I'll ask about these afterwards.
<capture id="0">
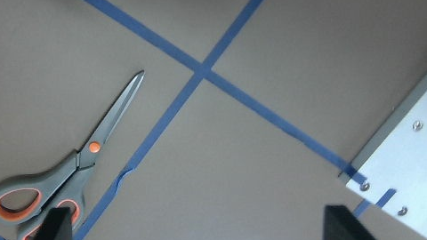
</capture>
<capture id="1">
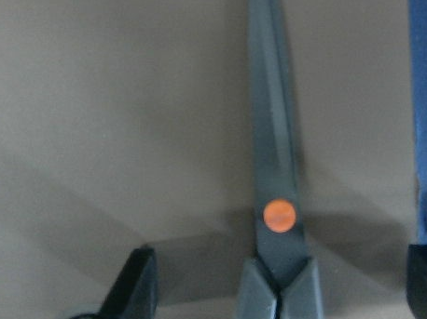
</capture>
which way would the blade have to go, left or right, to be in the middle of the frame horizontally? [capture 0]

Right

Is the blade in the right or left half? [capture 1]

Right

